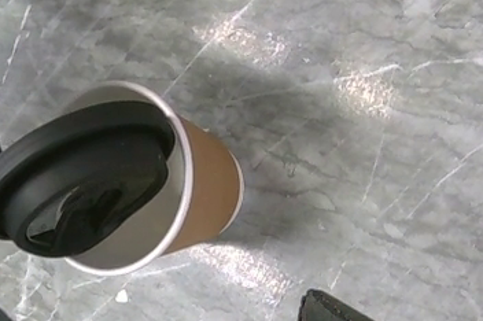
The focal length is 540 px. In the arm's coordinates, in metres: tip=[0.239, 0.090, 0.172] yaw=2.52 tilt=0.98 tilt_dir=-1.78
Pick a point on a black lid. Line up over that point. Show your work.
Black lid: at (66, 184)
Spot straight below the gripper: (318, 267)
Error right in the picture ~ -0.049 m
Error up in the picture ~ 0.036 m
Picture right, in the arm's axes = (cos(yaw), sin(yaw)) = (cos(2.52), sin(2.52)) = (-0.813, 0.582)
Picture up, in the arm's axes = (-sin(yaw), cos(yaw)) = (-0.582, -0.813)
Move = error right * picture right + error up * picture up = -0.049 * (-0.813, 0.582) + 0.036 * (-0.582, -0.813) = (0.019, -0.058) m
Target = tip + move = (0.239, 0.090) + (0.019, -0.058) = (0.258, 0.032) m
Length of the move = sqrt(0.019**2 + (-0.058)**2) = 0.061 m
Lined up before moving (within 0.02 m)? 0.061 >= 0.02, so no
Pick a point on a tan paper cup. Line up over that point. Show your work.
Tan paper cup: at (198, 203)
Spot straight below the gripper: (318, 267)
Error right in the picture ~ -0.031 m
Error up in the picture ~ 0.032 m
Picture right, in the arm's axes = (cos(yaw), sin(yaw)) = (cos(2.52), sin(2.52)) = (-0.813, 0.582)
Picture up, in the arm's axes = (-sin(yaw), cos(yaw)) = (-0.582, -0.813)
Move = error right * picture right + error up * picture up = -0.031 * (-0.813, 0.582) + 0.032 * (-0.582, -0.813) = (0.007, -0.044) m
Target = tip + move = (0.239, 0.090) + (0.007, -0.044) = (0.246, 0.046) m
Length of the move = sqrt(0.007**2 + (-0.044)**2) = 0.045 m
Lined up before moving (within 0.02 m)? 0.045 >= 0.02, so no
